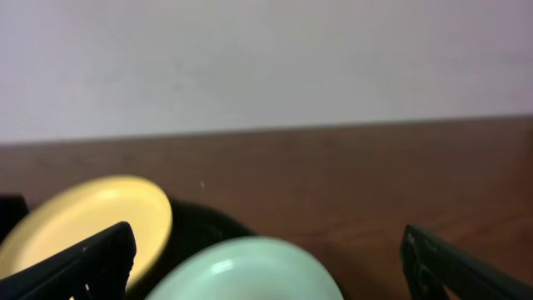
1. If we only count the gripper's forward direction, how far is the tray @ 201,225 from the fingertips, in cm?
Roughly 20.6 centimeters.
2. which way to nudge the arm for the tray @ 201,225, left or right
I'm going with left.
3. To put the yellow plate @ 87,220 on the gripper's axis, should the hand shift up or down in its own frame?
Move the gripper down.
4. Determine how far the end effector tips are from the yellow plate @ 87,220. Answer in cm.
Distance is 35.0 centimeters.
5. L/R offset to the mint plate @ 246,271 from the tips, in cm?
Close to 1.9 centimeters left.
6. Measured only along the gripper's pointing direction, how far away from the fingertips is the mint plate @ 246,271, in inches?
About 4.8 inches.
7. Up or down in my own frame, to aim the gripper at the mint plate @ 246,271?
The gripper should go down.
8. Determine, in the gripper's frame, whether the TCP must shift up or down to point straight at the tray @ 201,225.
The gripper should go down.
